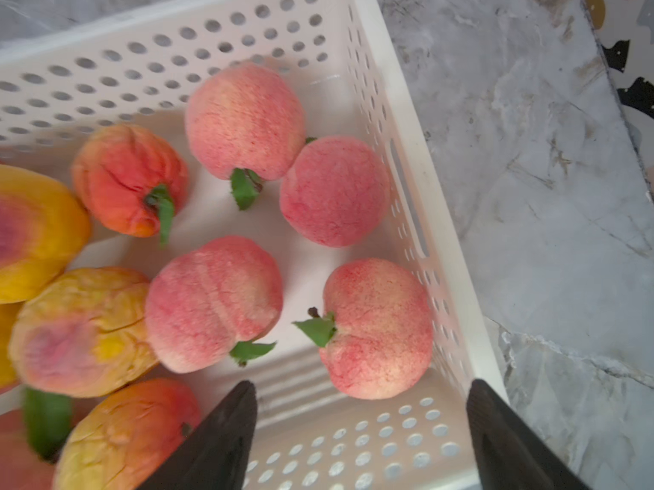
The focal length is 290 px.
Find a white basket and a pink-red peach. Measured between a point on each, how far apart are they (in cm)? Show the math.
White basket: pixel (121, 68), depth ≈ 16.9 cm
Pink-red peach: pixel (215, 294), depth ≈ 15.0 cm
Offset in the image plane ≈ 13.6 cm
Depth offset = 16.9 − 15.0 = 1.9 cm
Distance = √(offset in the image plane² + depth offset²) = √(13.6² + 1.9²) = 13.7 cm
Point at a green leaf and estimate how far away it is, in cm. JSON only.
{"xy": [47, 408], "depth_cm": 16.7}
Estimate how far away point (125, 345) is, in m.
0.158
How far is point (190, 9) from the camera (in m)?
0.152
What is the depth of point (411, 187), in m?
0.150
